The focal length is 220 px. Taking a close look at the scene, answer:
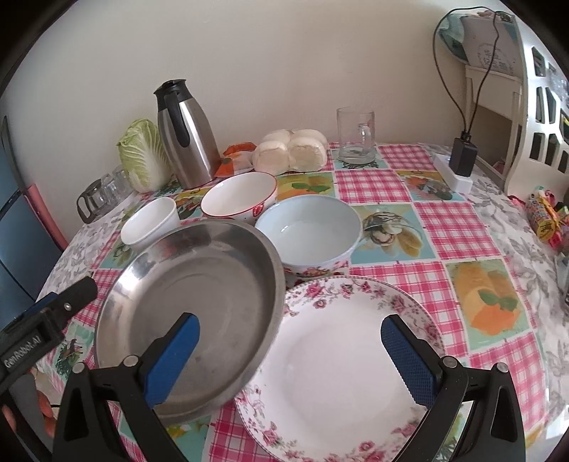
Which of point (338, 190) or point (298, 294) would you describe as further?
point (338, 190)

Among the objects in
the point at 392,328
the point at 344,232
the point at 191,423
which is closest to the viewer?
the point at 392,328

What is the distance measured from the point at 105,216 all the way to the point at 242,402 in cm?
67.0

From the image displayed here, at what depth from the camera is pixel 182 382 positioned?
0.503 feet

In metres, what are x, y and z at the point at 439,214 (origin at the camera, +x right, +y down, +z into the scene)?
(0.238, -0.056, 0.281)

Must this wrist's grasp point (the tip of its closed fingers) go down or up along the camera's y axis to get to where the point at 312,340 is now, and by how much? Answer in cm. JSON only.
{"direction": "down", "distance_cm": 4.8}

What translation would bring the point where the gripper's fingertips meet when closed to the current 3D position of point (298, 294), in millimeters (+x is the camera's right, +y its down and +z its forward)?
(9, 6, 79)

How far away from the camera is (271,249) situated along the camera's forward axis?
0.198 meters

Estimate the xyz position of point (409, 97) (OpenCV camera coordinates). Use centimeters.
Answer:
(33.7, -42.6, 42.7)

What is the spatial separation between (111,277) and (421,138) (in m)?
0.849

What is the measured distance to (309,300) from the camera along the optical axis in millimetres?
211

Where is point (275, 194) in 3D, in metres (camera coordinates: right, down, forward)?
(-0.017, -0.073, 0.278)

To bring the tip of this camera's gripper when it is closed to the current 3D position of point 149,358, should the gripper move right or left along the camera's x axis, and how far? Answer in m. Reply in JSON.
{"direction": "left", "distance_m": 0.056}

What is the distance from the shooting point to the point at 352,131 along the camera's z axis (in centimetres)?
37.7

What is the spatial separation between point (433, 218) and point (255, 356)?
309 millimetres

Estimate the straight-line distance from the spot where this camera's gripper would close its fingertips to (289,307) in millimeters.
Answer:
80

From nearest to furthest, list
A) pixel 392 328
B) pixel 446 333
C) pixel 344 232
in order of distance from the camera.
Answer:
pixel 392 328
pixel 446 333
pixel 344 232

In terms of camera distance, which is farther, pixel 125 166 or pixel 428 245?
pixel 125 166

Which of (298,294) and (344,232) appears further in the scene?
(344,232)

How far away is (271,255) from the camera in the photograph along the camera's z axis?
0.634 feet

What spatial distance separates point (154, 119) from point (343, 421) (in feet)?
2.719

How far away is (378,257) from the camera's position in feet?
0.825

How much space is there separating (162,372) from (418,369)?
3.93 inches

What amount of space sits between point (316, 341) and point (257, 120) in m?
0.580

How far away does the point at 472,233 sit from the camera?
24.4cm

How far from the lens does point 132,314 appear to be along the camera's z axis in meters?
0.215

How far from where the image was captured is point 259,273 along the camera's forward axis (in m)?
0.211
